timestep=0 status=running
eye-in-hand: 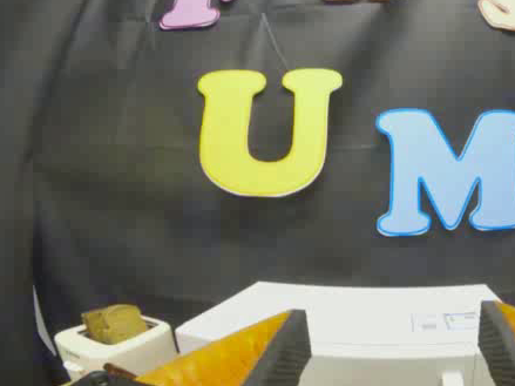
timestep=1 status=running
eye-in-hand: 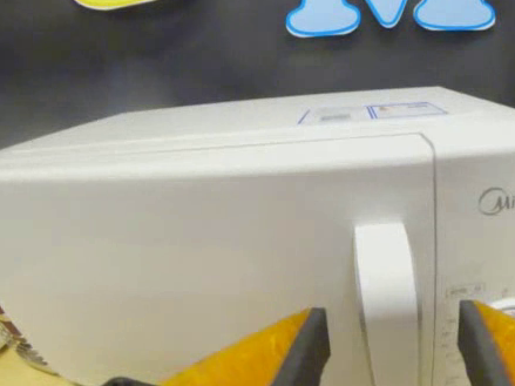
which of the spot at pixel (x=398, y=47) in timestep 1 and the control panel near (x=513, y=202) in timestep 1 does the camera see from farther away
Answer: The spot at pixel (x=398, y=47) in timestep 1 is the more distant one.
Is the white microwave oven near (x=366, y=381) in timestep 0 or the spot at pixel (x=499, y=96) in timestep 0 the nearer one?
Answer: The white microwave oven near (x=366, y=381) in timestep 0 is the nearer one.
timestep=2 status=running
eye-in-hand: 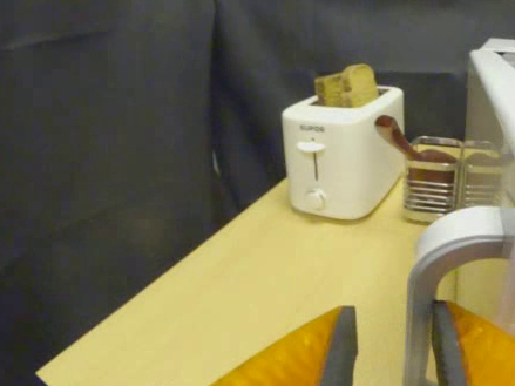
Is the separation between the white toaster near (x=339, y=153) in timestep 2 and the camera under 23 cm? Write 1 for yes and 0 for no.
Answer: 0
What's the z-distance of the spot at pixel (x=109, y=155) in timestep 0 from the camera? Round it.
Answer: 96 cm, roughly.
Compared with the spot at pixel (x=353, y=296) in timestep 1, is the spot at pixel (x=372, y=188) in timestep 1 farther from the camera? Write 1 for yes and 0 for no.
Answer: 0
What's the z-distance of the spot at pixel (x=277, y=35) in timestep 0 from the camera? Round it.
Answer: 92 cm or so.
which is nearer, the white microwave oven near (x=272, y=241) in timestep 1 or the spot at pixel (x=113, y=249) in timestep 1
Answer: Going with the white microwave oven near (x=272, y=241) in timestep 1.
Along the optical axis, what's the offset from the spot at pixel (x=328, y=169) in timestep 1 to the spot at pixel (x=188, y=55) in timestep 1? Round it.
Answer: The spot at pixel (x=188, y=55) in timestep 1 is farther by 46 cm.
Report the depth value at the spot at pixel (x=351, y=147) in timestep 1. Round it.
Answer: 15 cm or so.
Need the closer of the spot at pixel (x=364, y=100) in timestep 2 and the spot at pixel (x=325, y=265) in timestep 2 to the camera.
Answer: The spot at pixel (x=325, y=265) in timestep 2 is nearer.
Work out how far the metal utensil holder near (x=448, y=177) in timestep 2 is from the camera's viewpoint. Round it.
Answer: I'd estimate 46 cm.
